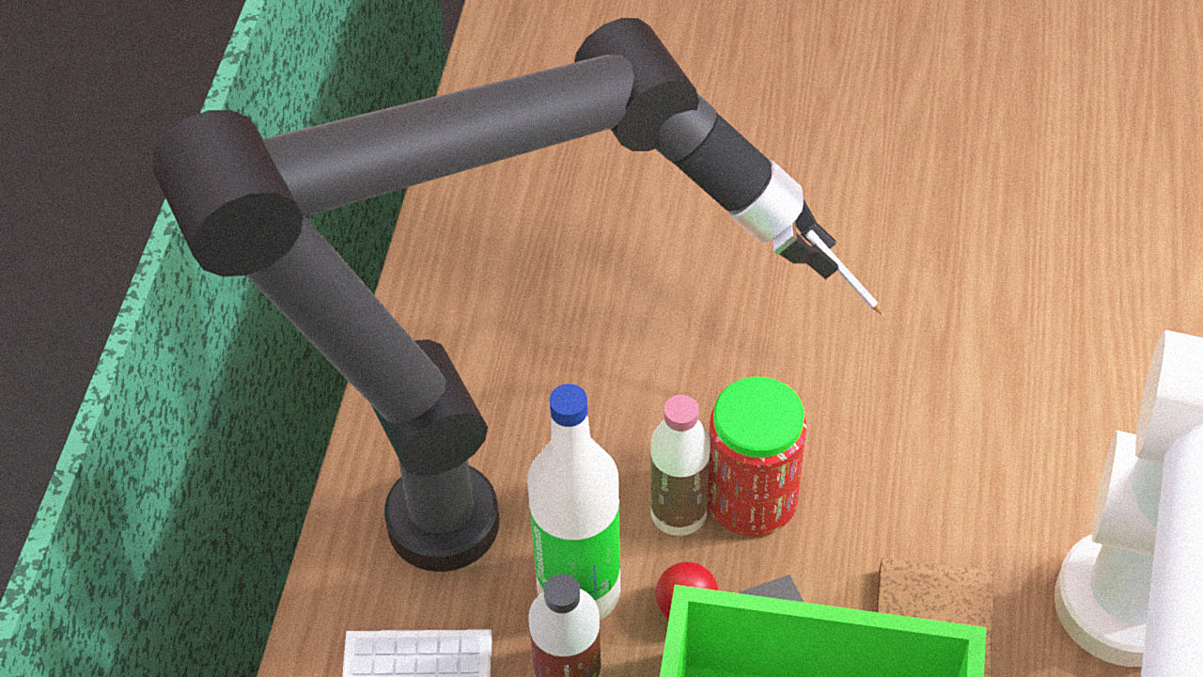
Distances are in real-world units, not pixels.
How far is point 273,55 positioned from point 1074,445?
95.1 centimetres

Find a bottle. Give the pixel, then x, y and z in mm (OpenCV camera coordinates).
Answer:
(679, 468), at (69, 115, 1681)

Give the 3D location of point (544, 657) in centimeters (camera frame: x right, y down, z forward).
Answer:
(-4.8, 27.0, 161.3)

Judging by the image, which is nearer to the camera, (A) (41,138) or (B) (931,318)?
(B) (931,318)

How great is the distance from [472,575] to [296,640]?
0.554ft

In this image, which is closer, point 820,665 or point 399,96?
point 820,665

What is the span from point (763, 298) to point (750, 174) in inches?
11.16

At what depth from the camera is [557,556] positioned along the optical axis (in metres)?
1.624

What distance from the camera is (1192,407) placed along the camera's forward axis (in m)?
1.336

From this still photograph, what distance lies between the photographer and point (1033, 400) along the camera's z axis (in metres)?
1.857

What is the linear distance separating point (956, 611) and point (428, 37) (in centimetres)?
144.3

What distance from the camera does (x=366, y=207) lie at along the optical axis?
2581 millimetres

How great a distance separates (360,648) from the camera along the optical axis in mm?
1689

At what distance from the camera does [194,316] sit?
6.354ft

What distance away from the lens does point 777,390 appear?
1.691 metres

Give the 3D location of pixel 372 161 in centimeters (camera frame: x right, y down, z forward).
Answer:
(-16.7, -12.9, 139.1)

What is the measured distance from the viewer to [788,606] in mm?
1590

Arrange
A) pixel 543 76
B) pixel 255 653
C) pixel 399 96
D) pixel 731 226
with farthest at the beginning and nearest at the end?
pixel 399 96 → pixel 255 653 → pixel 731 226 → pixel 543 76
